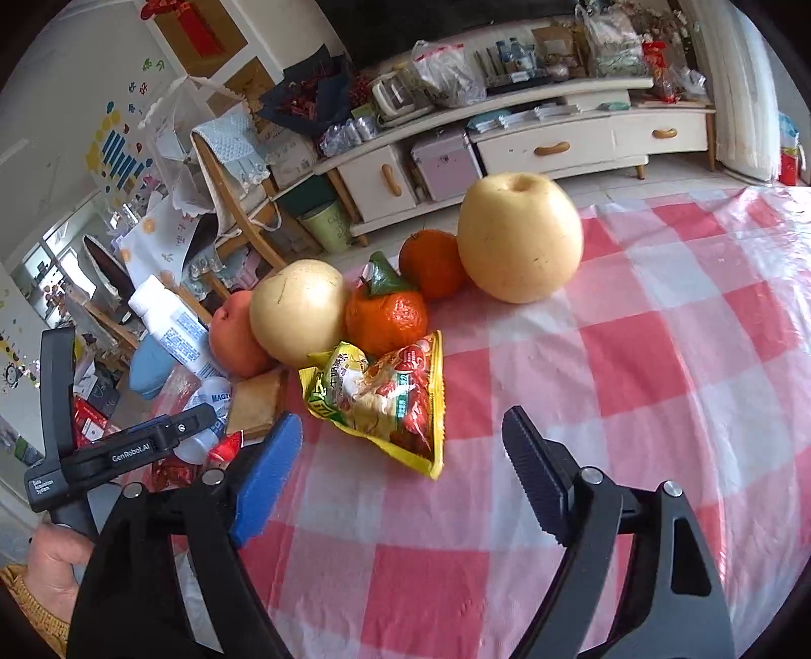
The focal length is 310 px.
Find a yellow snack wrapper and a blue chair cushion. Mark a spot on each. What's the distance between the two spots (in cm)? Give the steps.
Yellow snack wrapper: at (390, 401), depth ≈ 14.5 cm
Blue chair cushion: at (150, 367), depth ≈ 56.6 cm
Gap across the image ≈ 59.9 cm
Depth gap = 56.6 - 14.5 = 42.1 cm
Distance = √(gap across the image² + depth gap²) = √(59.9² + 42.1²) = 73.2 cm
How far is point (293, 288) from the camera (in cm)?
19.0
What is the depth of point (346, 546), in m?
0.13
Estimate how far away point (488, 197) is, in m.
0.15
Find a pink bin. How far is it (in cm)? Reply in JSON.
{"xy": [443, 156], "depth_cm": 98.3}
